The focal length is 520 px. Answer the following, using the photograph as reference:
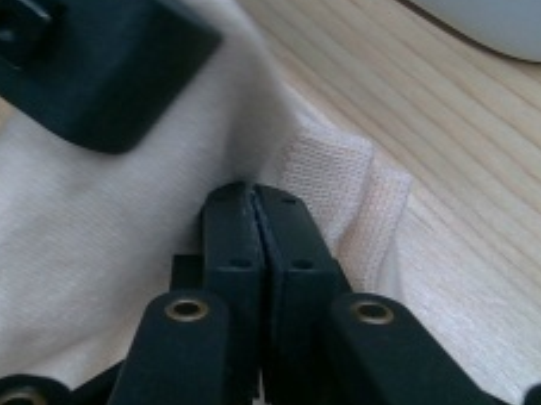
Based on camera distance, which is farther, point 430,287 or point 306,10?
point 306,10

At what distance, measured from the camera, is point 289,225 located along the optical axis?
8.6cm

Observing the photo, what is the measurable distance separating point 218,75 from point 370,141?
7.0 cm

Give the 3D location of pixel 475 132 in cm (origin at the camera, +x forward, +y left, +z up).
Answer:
(14.0, -5.2, 1.8)

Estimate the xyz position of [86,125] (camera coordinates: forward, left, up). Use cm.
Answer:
(6.5, 2.4, 1.0)

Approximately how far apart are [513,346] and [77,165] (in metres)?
0.10

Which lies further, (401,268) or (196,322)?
(401,268)

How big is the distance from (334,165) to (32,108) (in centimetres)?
6.5

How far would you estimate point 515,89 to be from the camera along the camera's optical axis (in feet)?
0.48

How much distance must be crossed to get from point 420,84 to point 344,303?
92 millimetres

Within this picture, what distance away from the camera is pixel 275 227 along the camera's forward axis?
8.5 centimetres

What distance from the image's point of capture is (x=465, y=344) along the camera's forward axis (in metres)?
0.12

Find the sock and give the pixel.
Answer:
(96, 222)

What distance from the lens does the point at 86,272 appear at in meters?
0.08

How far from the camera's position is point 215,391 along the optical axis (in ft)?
0.18

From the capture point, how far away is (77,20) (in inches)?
2.35

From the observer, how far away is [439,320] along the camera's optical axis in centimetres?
11.8
